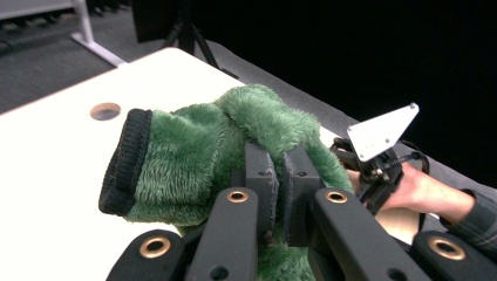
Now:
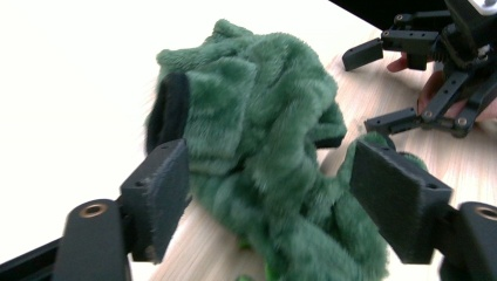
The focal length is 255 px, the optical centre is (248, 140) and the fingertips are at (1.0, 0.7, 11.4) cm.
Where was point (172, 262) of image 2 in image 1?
out of view
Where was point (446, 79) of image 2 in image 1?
[360, 184]
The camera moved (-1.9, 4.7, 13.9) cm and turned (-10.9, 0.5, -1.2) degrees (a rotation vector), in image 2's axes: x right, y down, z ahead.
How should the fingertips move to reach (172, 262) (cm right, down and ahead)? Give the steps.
In image 1: out of view, so can't triangulate
Depth by eye ~ 14.8 cm
Right of the camera = (x - centre x) * depth / focal length = (172 - 248) * 14.8 / 255 = -4.4 cm
Down from the camera = (y - centre y) * depth / focal length = (262 - 140) * 14.8 / 255 = 7.1 cm
Offset = (right, down, depth) - fingertips = (-4.4, 7.1, 14.8) - (1.0, 0.7, 11.4) = (-5.4, 6.4, 3.4) cm
Between the fingers? no
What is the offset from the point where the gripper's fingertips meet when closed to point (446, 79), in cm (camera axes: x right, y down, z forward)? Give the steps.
In image 1: (360, 184)
Lens distortion: small
Without the rotation = (360, 184) rotated by (10.9, -0.5, 1.2) degrees = (355, 137)
Shift in x = 355 - 446 = -91 px
Pixels from centre = 355 - 248 = 107 px
Depth = (focal length * move right - pixels from centre * move ahead) / shift = (255 * (-1.9) - 107 * 13.9) / (-91) = (-484.5 - 1487.3) / (-91) = -1971.8 / (-91) = 21.7 cm
Right of the camera ~ 17.0 cm
Down from the camera ~ -5.3 cm
Offset = (right, down, depth) - fingertips = (17.0, -5.3, 21.7) - (1.0, 0.7, 11.4) = (16.0, -6.0, 10.3) cm
Between the fingers? no
